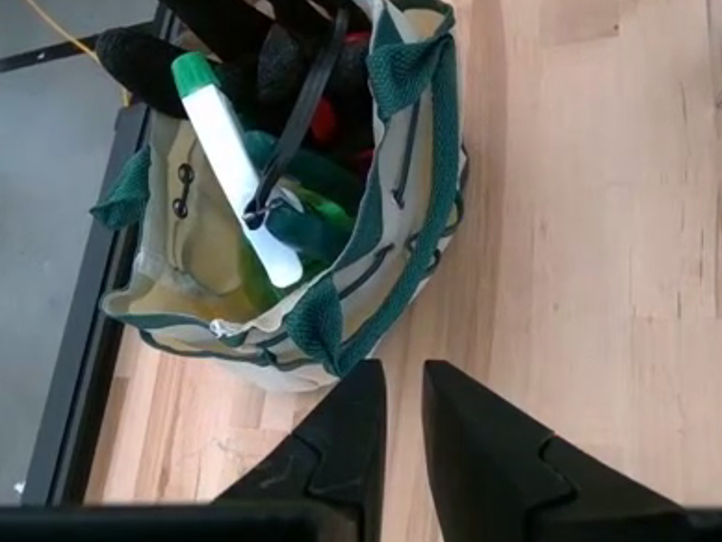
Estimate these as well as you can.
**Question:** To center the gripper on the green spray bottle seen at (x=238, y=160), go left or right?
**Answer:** Left

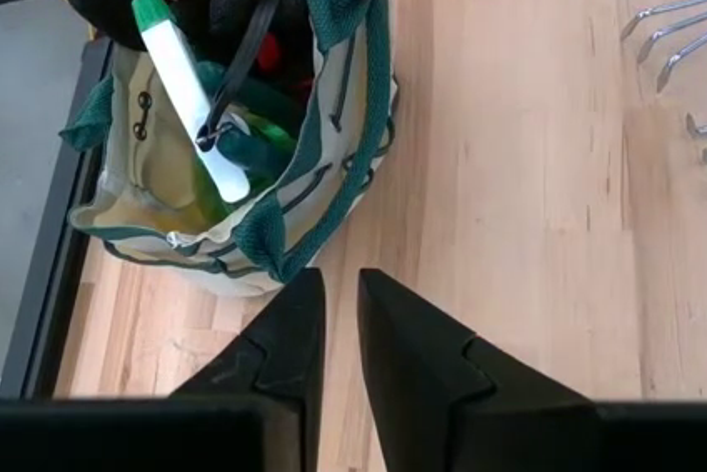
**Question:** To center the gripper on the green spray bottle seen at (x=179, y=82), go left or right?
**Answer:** Left

